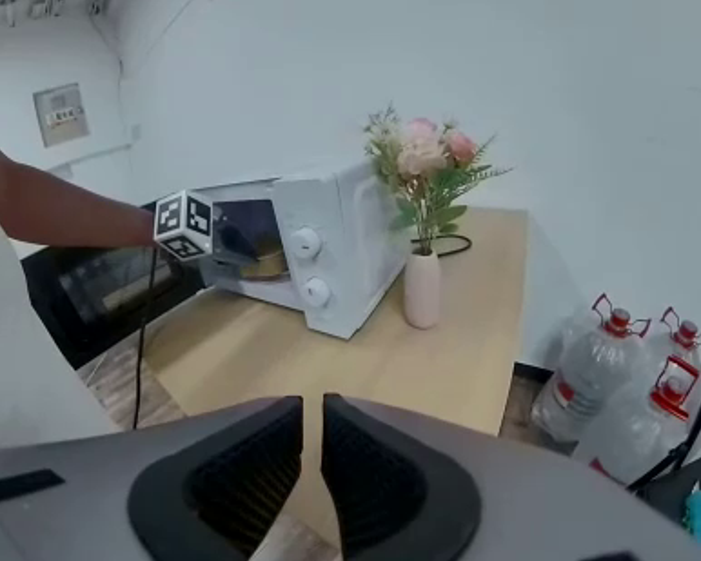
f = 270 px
> Is it point (353, 115) or point (218, 162) that's farther from the camera?
point (218, 162)
> Determine whether point (351, 320) is located at a distance greater than 80 centimeters from the camera.
no
> Please give distance of point (153, 157) from point (309, 371). I need it in cm. Roughly is fine.
257
> Distance, point (351, 320) to point (218, 162), in cm? Roughly is fine.
159
> How far does point (353, 115) sit from point (385, 162), in cm? Roughly is fine.
78
> Estimate the camera's range to point (153, 157). I need it in cm. Roughly is fine.
190
> Tell me the distance from the viewpoint to point (309, 371). I need it in cm. Roughly is fine.
38
> Say the depth of point (349, 347). I need it in cm. Roughly is fine.
41
